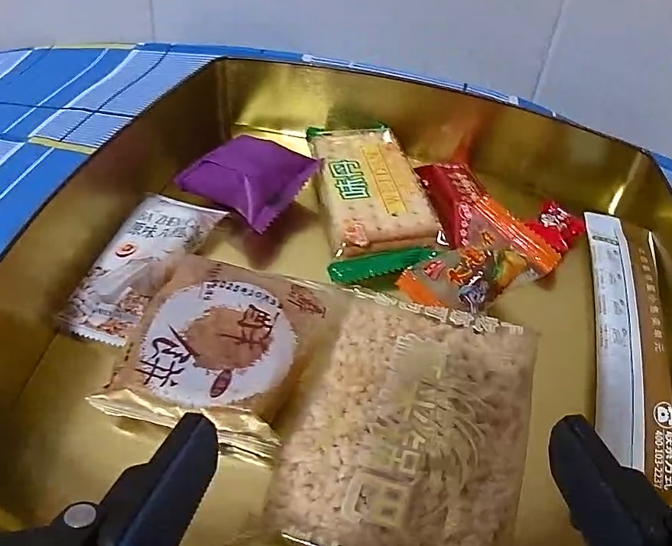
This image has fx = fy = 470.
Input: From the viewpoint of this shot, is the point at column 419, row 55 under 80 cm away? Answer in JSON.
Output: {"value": true}
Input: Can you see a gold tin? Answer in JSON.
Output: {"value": true}
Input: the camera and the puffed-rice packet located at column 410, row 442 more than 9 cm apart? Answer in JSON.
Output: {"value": true}
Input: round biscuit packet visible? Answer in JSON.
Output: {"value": true}
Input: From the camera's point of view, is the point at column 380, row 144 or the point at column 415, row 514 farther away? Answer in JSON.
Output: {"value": "point at column 380, row 144"}
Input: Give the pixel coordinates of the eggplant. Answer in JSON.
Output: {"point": null}
